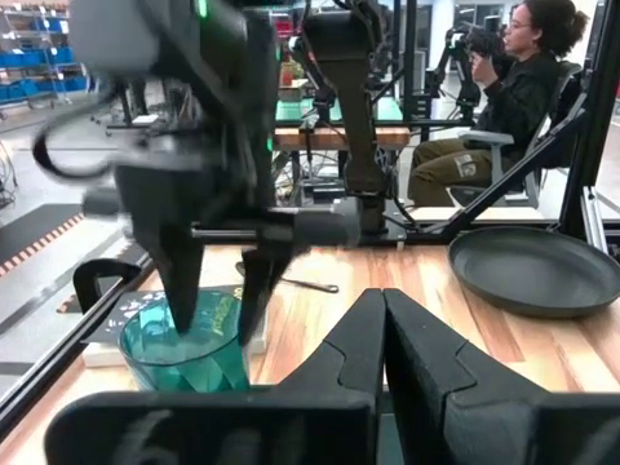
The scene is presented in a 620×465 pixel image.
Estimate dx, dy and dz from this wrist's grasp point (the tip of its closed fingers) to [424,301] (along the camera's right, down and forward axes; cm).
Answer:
(14.2, 7.8, 47.3)

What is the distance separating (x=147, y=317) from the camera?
1.072 ft

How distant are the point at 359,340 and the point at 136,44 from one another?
184 mm

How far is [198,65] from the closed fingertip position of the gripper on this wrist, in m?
0.171

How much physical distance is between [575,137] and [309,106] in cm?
154.9

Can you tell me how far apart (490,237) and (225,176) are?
1.910ft

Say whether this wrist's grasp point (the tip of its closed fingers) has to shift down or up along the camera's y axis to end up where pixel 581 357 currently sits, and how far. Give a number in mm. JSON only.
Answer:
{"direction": "down", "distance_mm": 126}

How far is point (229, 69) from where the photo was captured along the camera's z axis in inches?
9.47

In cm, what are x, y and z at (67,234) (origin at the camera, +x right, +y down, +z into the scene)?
(-159.3, 1.4, 290.4)

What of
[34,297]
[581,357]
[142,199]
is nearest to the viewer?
[142,199]

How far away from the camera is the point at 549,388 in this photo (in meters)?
0.421

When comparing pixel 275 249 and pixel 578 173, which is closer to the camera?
pixel 275 249

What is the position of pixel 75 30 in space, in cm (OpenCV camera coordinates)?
(-10.7, -9.3, 20.2)

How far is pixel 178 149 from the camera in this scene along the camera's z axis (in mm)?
237

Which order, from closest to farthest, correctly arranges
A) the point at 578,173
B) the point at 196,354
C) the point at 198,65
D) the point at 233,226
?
1. the point at 198,65
2. the point at 233,226
3. the point at 196,354
4. the point at 578,173

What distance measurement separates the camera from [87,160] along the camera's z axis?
4.171 metres

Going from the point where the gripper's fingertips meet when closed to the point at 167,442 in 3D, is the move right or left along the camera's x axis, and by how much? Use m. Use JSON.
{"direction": "left", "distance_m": 0.032}

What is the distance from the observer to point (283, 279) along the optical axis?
658 millimetres

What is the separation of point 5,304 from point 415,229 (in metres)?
2.255

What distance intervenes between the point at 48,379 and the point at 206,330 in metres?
0.276

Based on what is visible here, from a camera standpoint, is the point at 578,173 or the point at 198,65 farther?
the point at 578,173

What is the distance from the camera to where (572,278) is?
597 millimetres

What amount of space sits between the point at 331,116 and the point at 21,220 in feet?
8.426

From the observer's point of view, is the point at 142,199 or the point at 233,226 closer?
the point at 142,199

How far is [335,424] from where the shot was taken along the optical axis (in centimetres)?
3.5

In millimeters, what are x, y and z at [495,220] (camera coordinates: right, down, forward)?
(347, -23, 756)

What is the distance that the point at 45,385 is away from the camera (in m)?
0.475
